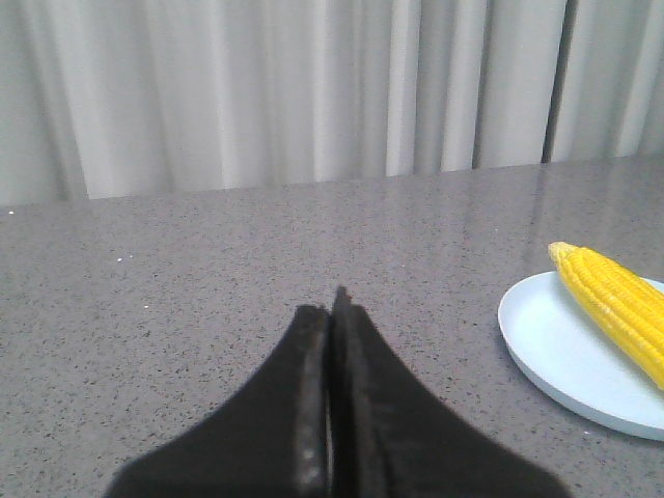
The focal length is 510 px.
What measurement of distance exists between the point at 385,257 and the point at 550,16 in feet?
1.417

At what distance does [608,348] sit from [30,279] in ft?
1.718

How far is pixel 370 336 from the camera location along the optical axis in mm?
97

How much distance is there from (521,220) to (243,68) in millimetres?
397

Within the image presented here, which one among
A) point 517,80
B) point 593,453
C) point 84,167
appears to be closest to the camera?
point 593,453

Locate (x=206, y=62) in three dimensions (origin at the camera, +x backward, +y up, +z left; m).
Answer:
(-0.651, 0.208, 0.160)

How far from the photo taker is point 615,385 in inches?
13.97

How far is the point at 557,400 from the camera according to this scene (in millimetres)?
341

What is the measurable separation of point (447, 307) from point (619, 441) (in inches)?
6.41

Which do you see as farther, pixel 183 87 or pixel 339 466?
pixel 183 87

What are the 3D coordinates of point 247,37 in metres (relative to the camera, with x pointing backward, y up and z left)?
(-0.652, 0.240, 0.109)

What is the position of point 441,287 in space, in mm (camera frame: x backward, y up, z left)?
(-475, -58, -101)

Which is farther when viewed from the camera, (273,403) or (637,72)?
(637,72)

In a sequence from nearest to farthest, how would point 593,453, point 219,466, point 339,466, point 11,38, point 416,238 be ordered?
point 219,466, point 339,466, point 593,453, point 416,238, point 11,38

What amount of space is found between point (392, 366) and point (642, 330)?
1.101 ft

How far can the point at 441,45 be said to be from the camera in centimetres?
69.9

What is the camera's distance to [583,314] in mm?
429

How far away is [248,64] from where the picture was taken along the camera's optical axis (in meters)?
0.666

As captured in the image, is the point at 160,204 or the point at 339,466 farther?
the point at 160,204

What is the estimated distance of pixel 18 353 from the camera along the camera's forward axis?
1.332 feet

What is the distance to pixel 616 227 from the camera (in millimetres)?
579

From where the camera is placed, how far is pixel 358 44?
68.3 cm

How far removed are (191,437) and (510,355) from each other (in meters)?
0.354
